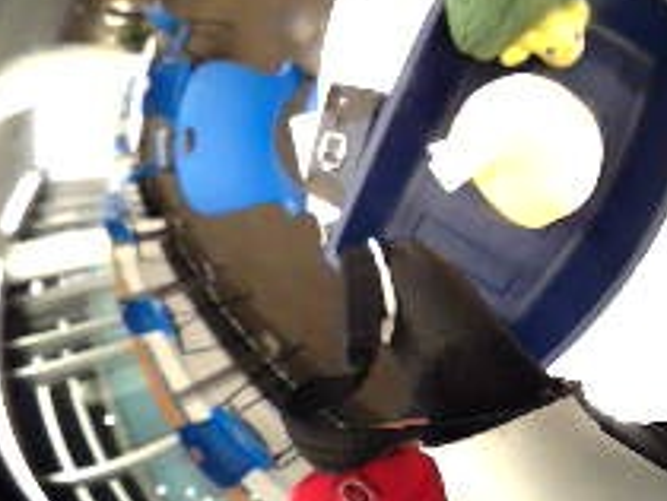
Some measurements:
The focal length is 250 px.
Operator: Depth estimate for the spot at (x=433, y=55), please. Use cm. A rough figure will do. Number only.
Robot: 17
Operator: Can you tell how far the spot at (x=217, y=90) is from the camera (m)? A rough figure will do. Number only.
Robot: 0.54
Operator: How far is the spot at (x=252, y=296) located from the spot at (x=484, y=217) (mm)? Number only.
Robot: 1822
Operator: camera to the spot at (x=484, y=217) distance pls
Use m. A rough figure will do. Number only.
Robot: 0.25
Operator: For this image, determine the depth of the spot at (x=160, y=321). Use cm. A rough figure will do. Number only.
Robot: 143
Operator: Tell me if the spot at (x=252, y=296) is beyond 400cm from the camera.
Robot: no
